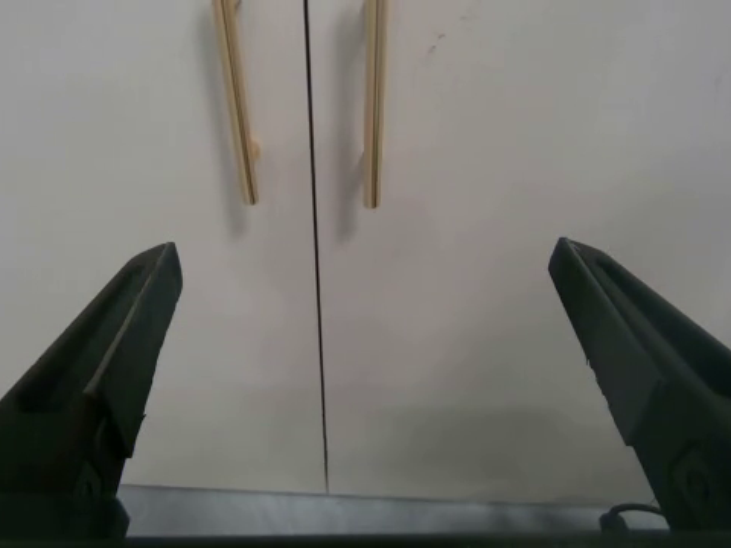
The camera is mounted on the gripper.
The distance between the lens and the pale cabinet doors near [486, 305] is 43.2cm.
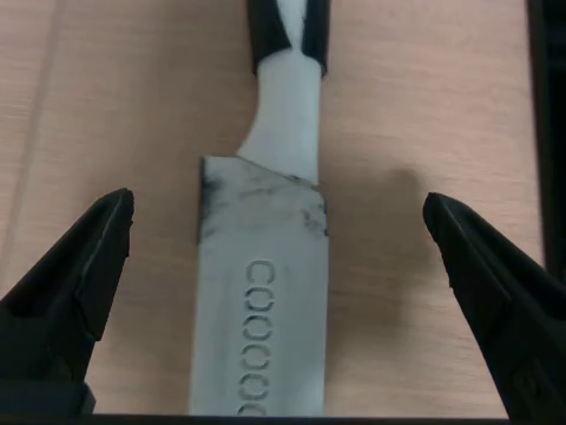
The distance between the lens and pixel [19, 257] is 13.8cm.
